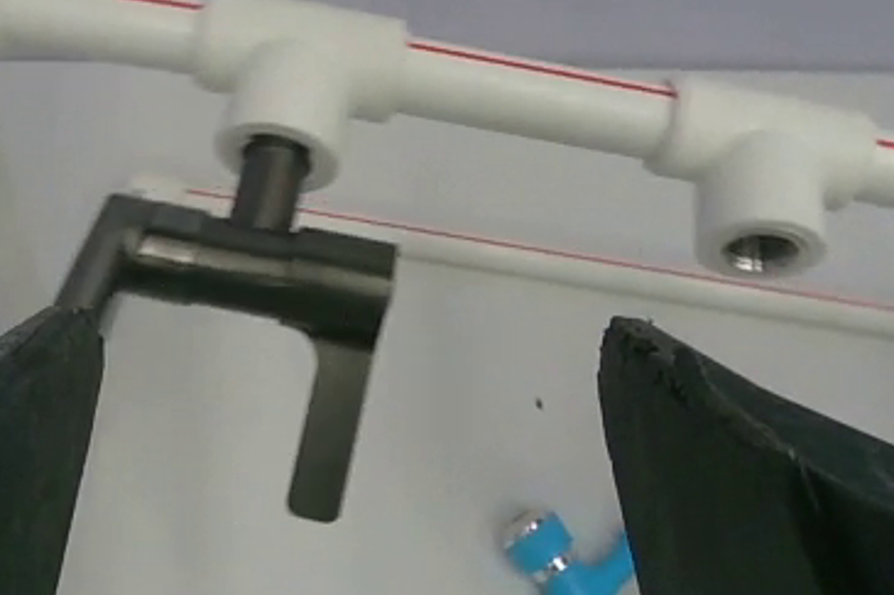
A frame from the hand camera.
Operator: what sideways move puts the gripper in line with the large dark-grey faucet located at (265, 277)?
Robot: About 2.4 centimeters left.
